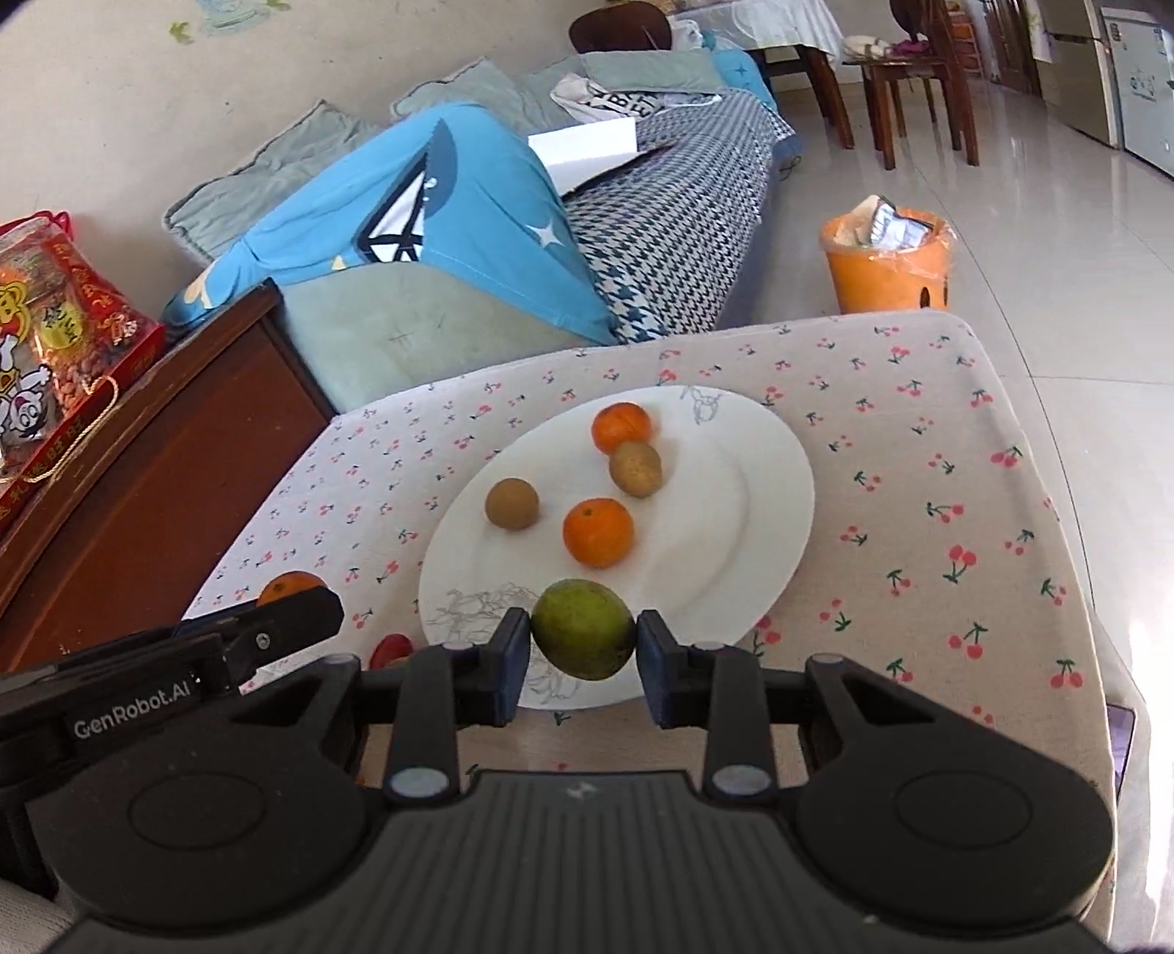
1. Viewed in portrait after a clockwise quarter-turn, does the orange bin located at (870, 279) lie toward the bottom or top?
bottom
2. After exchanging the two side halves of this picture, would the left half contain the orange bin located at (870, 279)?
yes
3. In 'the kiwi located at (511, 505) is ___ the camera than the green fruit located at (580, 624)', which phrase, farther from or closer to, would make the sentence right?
farther from
